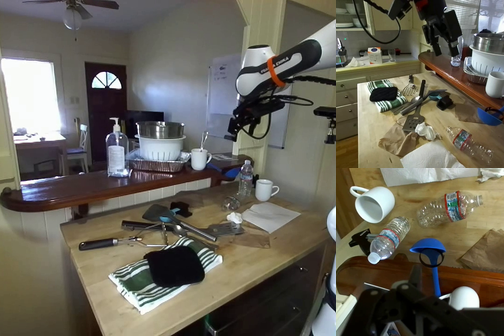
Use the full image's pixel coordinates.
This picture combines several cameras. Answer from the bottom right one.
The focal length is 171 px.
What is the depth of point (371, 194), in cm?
44.9
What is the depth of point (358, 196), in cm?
45.4
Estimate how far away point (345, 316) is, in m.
0.61
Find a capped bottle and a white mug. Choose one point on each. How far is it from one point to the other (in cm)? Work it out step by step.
Capped bottle: at (389, 237), depth ≈ 46.8 cm
White mug: at (466, 298), depth ≈ 43.0 cm
Offset across the image ≈ 25.8 cm
Depth offset = 46.8 - 43.0 = 3.8 cm
Straight-line distance = √(offset across the image² + depth offset²) = √(25.8² + 3.8²) = 26.1 cm
